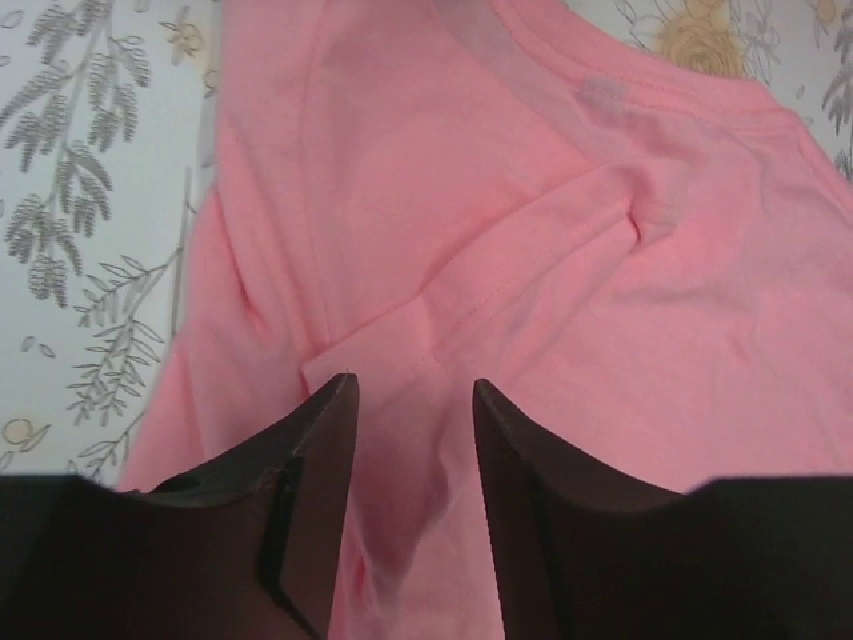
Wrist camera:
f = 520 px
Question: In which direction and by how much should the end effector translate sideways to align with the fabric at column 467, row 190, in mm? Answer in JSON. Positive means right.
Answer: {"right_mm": 19}

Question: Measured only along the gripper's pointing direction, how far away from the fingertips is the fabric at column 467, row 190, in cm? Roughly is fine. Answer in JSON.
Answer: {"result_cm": 8}

